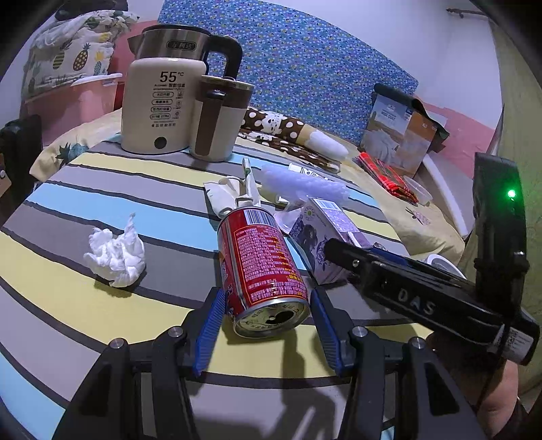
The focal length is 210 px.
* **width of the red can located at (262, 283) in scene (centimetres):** 4.5
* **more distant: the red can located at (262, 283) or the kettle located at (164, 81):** kettle
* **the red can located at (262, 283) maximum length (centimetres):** 9.0
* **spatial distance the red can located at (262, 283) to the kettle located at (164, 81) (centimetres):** 29.6
